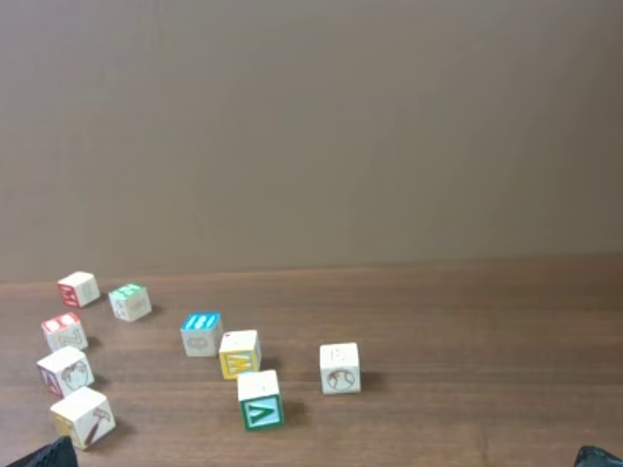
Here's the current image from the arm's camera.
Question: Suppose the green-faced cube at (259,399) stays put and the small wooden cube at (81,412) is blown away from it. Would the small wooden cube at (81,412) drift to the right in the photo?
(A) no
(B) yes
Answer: (A) no

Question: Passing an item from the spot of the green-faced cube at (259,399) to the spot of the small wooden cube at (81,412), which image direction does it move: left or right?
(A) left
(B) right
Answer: (A) left

